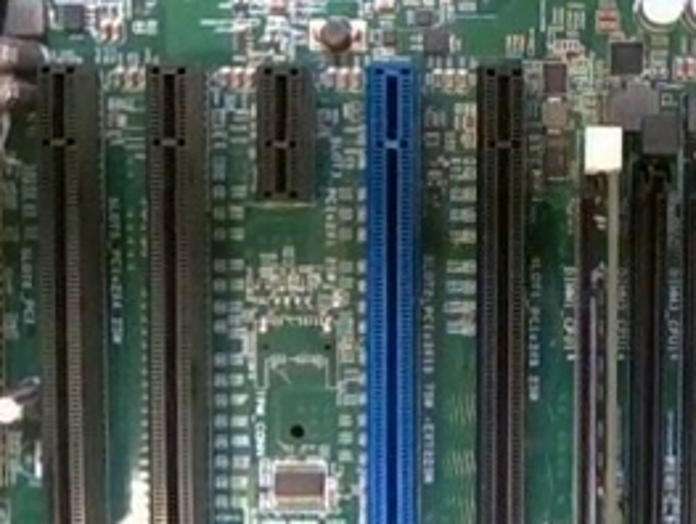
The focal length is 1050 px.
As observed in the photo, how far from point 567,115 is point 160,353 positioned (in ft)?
0.297

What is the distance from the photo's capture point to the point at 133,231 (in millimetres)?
212

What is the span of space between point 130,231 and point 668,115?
0.344ft

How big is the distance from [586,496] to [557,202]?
5.7 cm

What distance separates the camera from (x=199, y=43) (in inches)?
8.24

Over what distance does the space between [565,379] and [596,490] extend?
0.074 ft

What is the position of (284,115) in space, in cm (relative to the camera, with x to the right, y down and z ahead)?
(-1.1, -2.8, 20.1)

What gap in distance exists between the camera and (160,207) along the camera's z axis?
0.205 m

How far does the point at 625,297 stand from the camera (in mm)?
195

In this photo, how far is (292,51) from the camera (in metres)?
0.207

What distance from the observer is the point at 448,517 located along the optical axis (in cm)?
20.3

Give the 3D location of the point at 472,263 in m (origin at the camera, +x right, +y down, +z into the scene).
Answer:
(0.024, 0.000, 0.201)

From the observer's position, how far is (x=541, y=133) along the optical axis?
199 mm

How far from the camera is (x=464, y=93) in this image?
0.201 metres

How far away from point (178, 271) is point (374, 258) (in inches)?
1.46

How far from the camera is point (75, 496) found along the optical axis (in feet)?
0.673

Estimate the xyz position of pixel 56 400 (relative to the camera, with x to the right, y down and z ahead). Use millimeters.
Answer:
(-53, 26, 206)

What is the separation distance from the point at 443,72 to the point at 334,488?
84 millimetres
